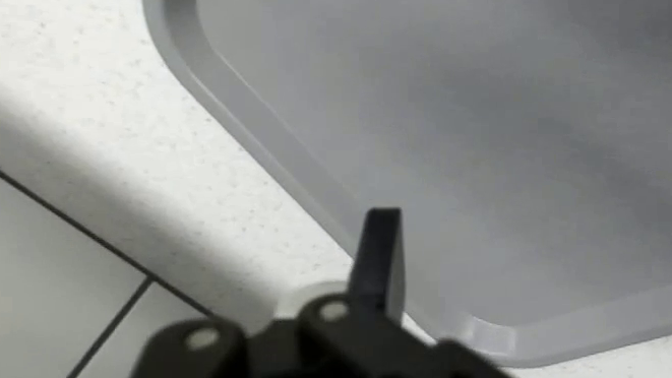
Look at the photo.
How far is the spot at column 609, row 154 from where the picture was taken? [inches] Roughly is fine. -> 13 inches
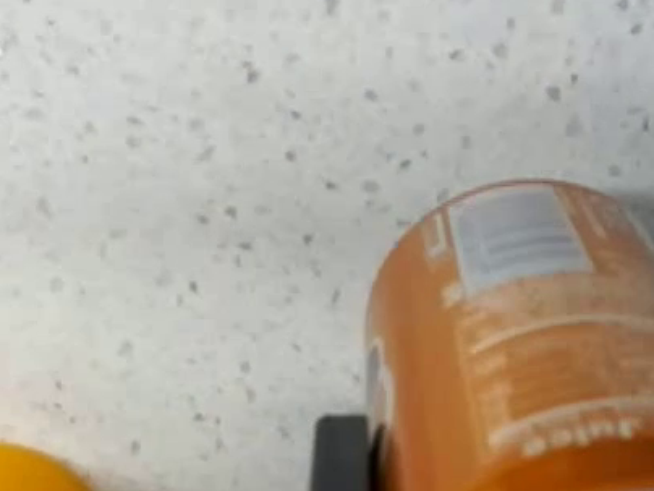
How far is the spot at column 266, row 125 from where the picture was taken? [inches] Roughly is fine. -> 9 inches
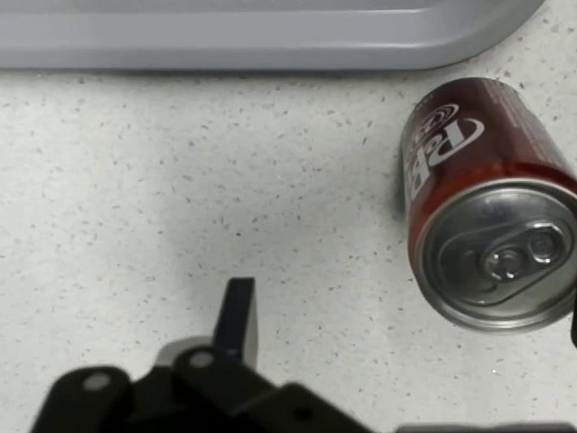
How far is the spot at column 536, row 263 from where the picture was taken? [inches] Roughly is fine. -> 7 inches
